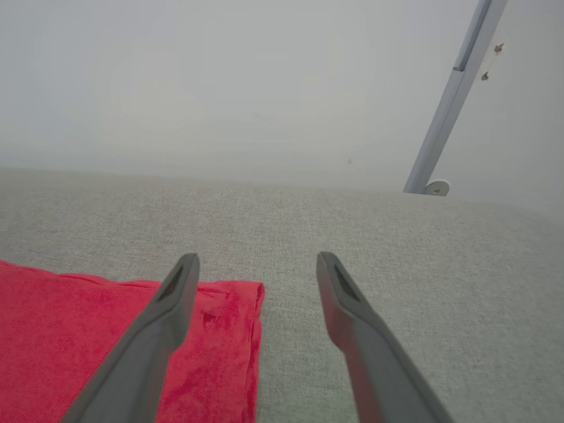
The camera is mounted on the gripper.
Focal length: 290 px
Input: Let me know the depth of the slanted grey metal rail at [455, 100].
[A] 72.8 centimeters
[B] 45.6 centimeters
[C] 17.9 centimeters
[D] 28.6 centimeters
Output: [B]
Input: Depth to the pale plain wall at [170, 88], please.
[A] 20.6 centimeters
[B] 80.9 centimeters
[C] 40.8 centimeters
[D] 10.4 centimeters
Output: [C]
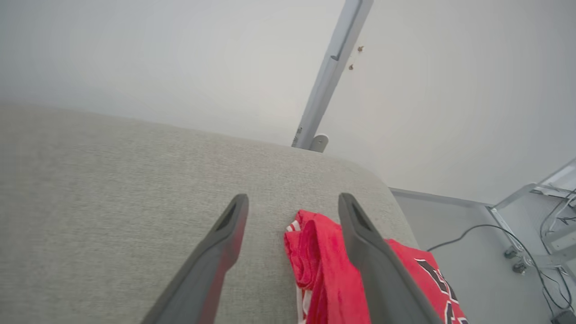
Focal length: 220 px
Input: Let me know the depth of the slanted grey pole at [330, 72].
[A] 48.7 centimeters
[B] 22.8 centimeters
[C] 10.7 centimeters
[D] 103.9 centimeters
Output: [A]
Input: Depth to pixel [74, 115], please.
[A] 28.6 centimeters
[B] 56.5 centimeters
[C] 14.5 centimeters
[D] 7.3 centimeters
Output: [A]
